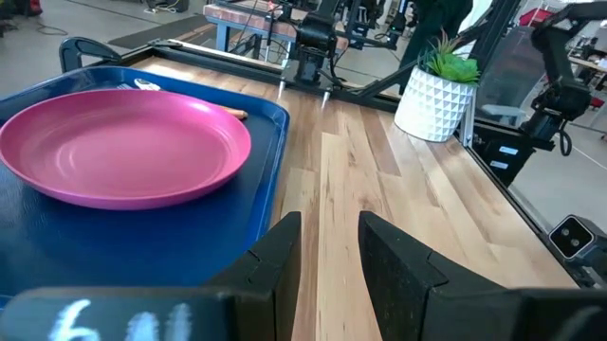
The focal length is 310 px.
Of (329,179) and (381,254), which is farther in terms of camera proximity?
(329,179)

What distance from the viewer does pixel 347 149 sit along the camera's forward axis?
0.53 metres

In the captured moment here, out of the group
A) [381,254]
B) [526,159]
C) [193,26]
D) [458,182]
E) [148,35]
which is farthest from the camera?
[193,26]

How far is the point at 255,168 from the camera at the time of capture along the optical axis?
1.377 ft

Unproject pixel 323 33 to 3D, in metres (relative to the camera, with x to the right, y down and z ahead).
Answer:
(0.039, -0.303, 0.662)

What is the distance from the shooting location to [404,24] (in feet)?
5.87

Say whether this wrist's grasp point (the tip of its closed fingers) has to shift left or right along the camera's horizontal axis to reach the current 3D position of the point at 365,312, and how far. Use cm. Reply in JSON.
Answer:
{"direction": "right", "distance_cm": 4.3}

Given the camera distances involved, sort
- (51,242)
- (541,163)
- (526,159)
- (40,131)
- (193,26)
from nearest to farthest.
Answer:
(51,242), (40,131), (526,159), (541,163), (193,26)

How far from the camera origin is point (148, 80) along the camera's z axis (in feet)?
1.82

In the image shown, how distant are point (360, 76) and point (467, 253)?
11.287 feet

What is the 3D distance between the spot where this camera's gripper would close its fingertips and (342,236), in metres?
0.24

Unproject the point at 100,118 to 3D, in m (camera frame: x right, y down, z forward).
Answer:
(-0.272, -0.072, 0.402)

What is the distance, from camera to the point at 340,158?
0.50 metres

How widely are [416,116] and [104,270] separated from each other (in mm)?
596

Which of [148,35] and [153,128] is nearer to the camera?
[153,128]

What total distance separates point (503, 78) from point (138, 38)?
3703 mm

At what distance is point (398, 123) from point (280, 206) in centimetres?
42.6

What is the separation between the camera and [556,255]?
399 millimetres

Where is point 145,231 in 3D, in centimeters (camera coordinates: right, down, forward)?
(-15.2, 5.5, 28.9)

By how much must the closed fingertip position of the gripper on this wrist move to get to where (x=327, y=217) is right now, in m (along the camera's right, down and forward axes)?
(0.016, 0.034, 0.259)

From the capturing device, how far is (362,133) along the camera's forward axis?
61.1 cm

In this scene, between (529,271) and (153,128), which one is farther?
(153,128)

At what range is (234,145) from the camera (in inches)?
16.37

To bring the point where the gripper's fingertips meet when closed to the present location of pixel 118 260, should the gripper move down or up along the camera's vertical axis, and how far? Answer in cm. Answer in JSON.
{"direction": "down", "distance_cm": 5.4}

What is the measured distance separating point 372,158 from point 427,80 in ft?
0.72

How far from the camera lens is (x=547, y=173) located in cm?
294.3

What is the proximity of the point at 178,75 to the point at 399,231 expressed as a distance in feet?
2.21
